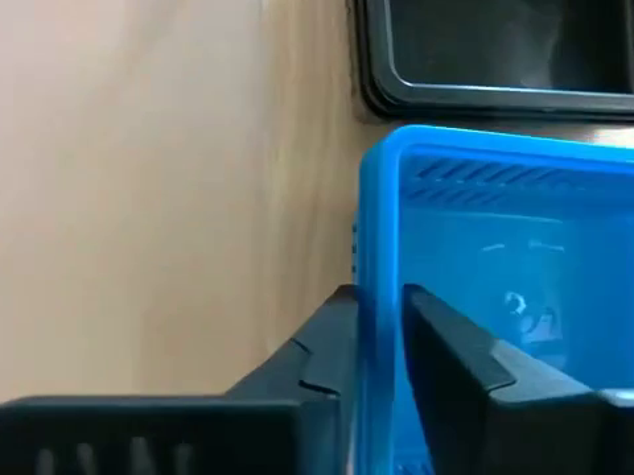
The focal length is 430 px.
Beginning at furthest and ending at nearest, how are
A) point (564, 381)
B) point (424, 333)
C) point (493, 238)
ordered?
point (493, 238), point (424, 333), point (564, 381)

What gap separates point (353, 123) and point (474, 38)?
77 millimetres

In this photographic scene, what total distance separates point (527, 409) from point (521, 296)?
0.151 metres

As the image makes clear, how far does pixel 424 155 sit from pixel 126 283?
15.5 cm

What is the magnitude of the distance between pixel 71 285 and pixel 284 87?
0.134m

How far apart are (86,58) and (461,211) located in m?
0.178

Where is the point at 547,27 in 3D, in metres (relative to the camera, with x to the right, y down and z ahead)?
(0.126, -0.115, 0.224)

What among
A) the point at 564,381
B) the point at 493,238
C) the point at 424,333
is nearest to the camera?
the point at 564,381

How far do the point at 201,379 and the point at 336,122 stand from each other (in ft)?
0.466

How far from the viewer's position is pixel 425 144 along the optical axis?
96 millimetres

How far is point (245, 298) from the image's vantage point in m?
0.211

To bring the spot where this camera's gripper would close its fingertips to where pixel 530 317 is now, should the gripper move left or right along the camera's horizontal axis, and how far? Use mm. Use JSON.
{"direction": "right", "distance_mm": 77}

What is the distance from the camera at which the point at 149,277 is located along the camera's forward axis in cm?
20.2

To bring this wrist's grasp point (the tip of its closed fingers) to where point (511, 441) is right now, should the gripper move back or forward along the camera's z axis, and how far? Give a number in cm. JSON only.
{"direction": "back", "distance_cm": 5.5}

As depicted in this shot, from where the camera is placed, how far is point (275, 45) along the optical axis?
0.216 meters

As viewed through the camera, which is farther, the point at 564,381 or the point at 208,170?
the point at 208,170

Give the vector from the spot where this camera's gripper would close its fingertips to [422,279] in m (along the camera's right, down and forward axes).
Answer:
(0.025, -0.001, 0.069)

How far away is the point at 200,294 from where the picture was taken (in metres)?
0.206

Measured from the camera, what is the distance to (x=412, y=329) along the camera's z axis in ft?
0.307

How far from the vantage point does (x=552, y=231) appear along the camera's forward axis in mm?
188

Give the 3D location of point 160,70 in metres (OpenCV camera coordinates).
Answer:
(-0.072, -0.077, 0.204)

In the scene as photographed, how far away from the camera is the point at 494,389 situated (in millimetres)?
59

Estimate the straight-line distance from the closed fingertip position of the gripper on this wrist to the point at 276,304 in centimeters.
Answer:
11.3

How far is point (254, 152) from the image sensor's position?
0.213 m

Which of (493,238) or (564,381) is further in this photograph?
(493,238)

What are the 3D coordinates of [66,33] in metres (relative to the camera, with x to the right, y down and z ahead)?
(-0.109, -0.090, 0.196)

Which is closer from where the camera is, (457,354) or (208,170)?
(457,354)
